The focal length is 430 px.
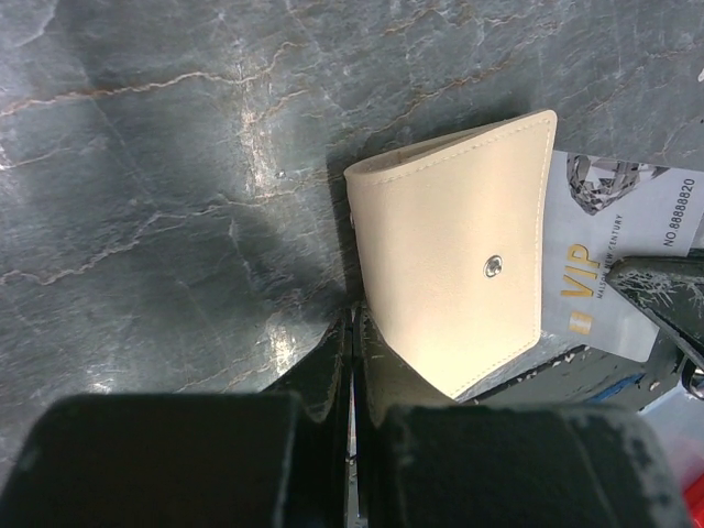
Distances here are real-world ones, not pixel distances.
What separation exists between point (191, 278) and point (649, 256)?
0.500 ft

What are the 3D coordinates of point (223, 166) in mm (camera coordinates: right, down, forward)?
(-35, -25, 110)

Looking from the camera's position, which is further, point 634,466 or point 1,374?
point 1,374

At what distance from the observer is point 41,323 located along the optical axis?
0.344ft

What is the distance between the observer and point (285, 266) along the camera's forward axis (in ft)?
0.436

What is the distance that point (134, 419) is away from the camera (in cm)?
3.3

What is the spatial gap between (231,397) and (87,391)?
0.110 metres

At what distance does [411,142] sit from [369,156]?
1.6 cm

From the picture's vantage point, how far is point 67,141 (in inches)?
3.61

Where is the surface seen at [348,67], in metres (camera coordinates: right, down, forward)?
(-0.003, -0.053, 0.115)

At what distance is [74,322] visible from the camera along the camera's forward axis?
0.109 meters

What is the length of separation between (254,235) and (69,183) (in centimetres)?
4.6

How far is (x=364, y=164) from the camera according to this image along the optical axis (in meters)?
0.125

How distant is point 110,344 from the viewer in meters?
0.116

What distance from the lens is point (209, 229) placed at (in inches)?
4.56

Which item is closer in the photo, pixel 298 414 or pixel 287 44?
pixel 298 414

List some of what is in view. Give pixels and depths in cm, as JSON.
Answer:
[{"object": "card holder", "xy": [451, 275], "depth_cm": 14.7}, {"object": "VIP card", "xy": [616, 246], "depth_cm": 15.7}]
